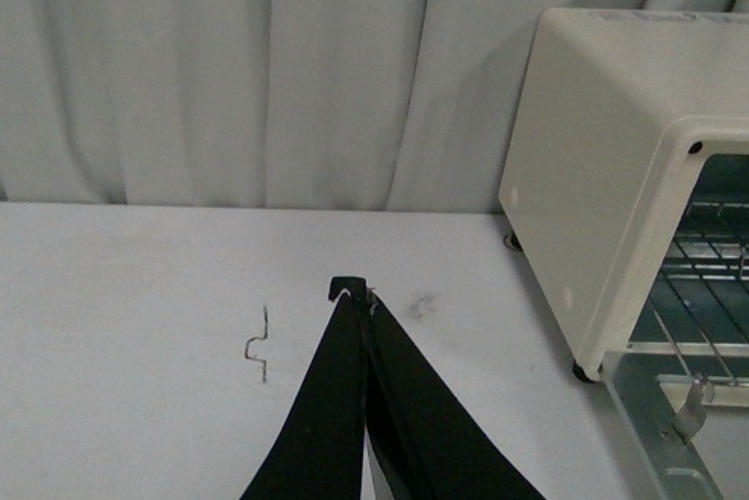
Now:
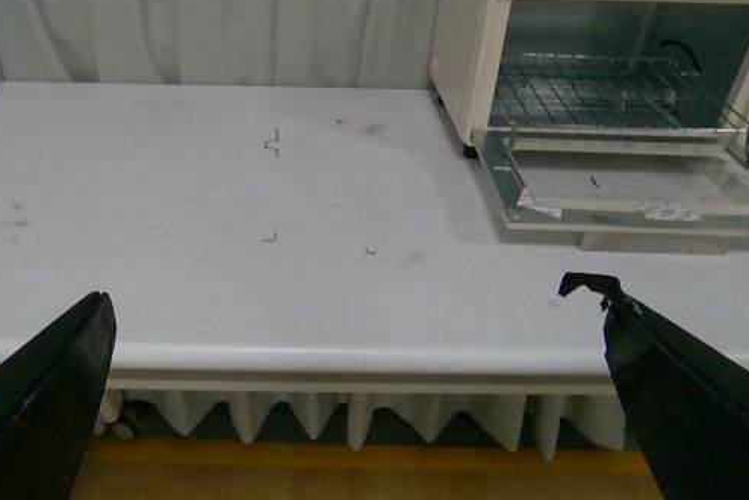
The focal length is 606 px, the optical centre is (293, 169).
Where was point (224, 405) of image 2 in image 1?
hidden
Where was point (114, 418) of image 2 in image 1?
hidden
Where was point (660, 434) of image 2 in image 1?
on the gripper
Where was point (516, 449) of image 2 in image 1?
hidden
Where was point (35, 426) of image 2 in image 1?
on the gripper
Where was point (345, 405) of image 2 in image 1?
hidden
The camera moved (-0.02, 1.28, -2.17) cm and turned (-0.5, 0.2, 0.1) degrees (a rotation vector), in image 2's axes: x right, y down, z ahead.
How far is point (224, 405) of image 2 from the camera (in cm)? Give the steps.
Match in image 1: hidden, so can't triangulate
Depth ≈ 94.0 cm
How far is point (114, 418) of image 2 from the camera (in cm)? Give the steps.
Match in image 1: hidden, so can't triangulate
Depth ≈ 91.8 cm
